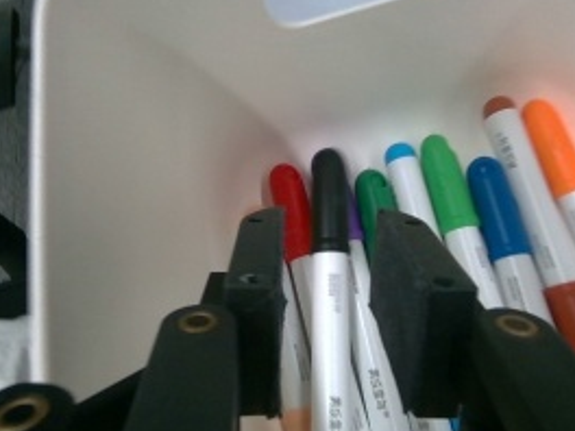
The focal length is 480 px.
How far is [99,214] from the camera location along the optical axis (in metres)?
0.100

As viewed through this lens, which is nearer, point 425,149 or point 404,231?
point 404,231

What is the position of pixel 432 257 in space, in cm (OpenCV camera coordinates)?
(2.5, 0.7, 8.1)

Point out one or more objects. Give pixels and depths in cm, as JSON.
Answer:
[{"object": "black-capped marker", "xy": [327, 266], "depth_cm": 19.0}]

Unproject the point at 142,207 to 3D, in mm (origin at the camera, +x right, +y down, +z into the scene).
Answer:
(-37, -2, 121)

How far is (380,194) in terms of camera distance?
20.9 centimetres

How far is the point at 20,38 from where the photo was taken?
1207 mm

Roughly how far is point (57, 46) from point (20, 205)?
1096 mm

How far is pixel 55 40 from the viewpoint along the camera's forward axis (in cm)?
9.9

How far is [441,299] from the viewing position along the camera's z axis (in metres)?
0.072

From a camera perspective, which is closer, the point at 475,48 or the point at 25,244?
the point at 475,48

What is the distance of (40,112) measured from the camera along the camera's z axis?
90 mm

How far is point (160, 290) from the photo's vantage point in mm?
109

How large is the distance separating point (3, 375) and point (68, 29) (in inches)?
11.38

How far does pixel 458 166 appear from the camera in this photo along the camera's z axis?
0.690 feet

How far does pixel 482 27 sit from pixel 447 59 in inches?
0.71

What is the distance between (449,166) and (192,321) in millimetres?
165
